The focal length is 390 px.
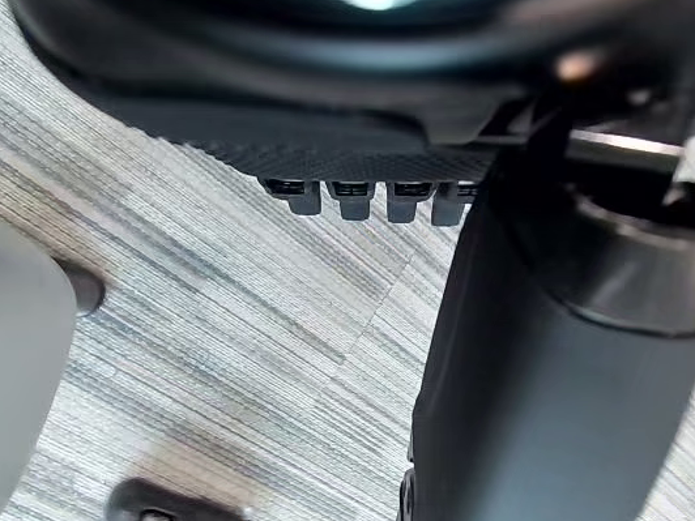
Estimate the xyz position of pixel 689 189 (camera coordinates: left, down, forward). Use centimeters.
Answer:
(-4.3, -0.9, 4.5)

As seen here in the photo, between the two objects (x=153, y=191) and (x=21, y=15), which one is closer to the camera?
(x=21, y=15)

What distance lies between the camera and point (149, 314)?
52.5 cm

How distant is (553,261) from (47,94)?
0.62 metres

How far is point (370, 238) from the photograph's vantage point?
59.2 cm

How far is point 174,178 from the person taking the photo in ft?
1.74

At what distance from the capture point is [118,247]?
0.52 metres

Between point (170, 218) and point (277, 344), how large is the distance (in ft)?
0.71

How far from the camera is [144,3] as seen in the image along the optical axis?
0.05 metres

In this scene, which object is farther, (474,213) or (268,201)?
(268,201)

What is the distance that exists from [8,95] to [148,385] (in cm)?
37.7

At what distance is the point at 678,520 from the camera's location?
29.89 inches

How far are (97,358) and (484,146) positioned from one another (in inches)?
22.74

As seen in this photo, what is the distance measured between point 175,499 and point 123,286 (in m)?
0.28

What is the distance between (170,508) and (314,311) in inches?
11.89

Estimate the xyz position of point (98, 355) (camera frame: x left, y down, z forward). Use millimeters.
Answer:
(302, 117, 514)

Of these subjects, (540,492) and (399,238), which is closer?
(540,492)

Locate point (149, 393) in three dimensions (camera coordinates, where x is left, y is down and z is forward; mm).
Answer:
(249, 170, 526)

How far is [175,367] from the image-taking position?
532 millimetres

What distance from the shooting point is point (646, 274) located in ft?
0.12

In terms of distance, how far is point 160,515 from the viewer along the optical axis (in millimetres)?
513
